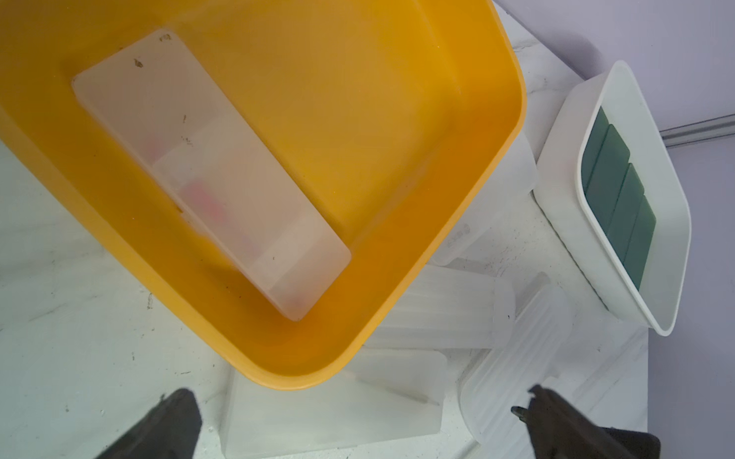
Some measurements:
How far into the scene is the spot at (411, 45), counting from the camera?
About 35.1 centimeters.
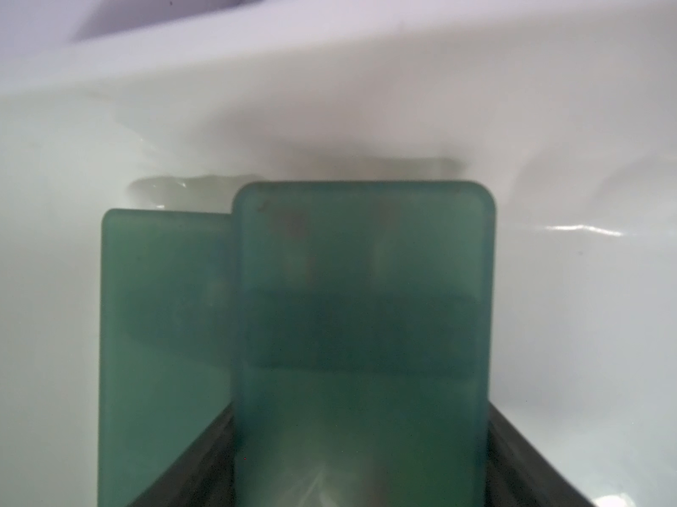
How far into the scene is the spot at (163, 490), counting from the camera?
About 6.3 centimeters.
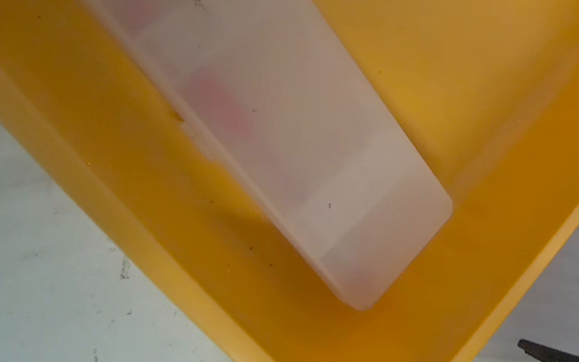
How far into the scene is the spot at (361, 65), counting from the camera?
About 24.5 centimeters.
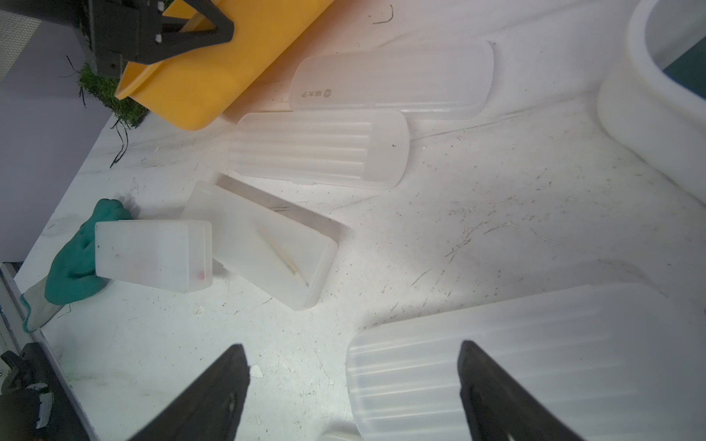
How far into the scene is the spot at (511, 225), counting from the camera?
About 20.3 centimeters.
